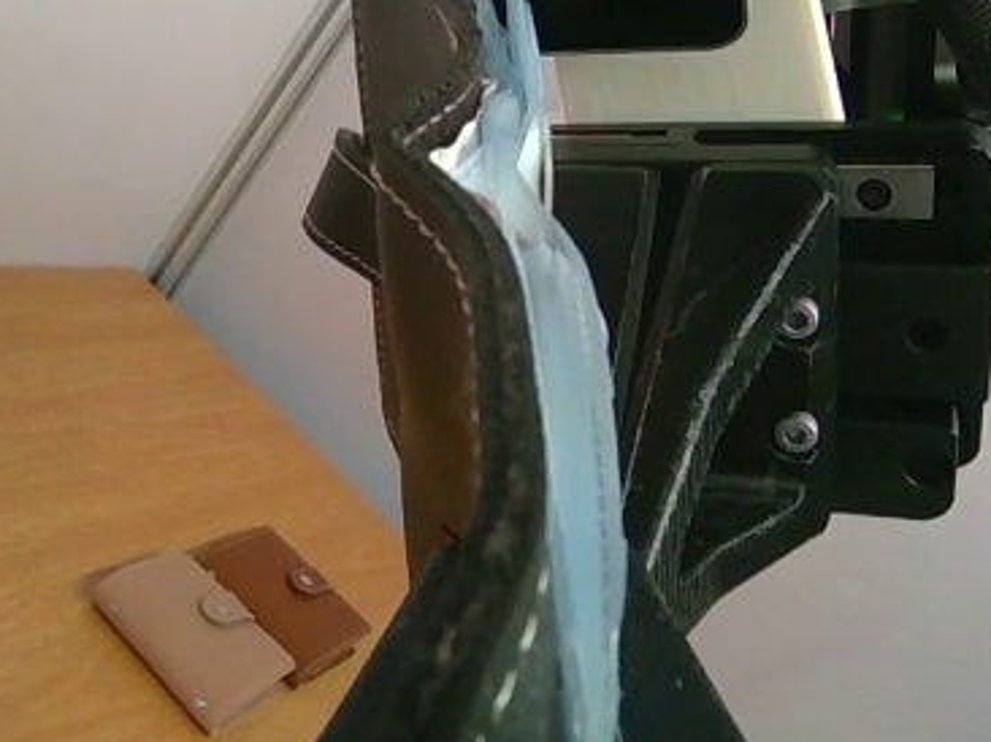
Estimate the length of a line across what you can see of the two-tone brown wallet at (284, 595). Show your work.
Actual span ≈ 10.8 cm
Endpoints: (238, 533), (336, 663)
Apparent span = √((336 − 238)² + (663 − 533)²) = 163 px
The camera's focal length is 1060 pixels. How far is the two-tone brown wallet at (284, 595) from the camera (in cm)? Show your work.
Depth = focal length × actual span ÷ apparent span = 1060 × 10.8 ÷ 163 = 70.2 cm
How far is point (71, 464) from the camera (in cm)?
68.6
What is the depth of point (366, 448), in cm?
93.2
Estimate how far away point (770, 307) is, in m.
0.149
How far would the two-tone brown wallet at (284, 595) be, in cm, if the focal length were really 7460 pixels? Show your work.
Depth = focal length × actual span ÷ apparent span = 7460 × 10.8 ÷ 163 = 494.3 cm
